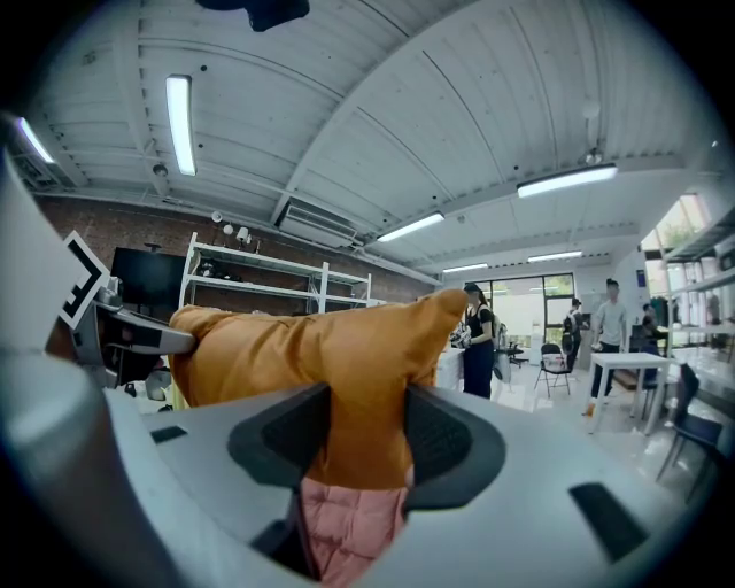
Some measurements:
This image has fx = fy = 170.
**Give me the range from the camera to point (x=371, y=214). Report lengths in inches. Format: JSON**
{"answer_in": 110.3}

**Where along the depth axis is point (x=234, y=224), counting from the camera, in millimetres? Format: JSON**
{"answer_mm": 2328}

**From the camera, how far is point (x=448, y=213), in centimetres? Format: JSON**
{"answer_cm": 226.4}

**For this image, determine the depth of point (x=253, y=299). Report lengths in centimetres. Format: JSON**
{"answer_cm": 250.7}

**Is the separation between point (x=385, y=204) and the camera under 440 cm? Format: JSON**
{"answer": true}

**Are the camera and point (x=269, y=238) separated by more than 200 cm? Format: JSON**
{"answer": true}

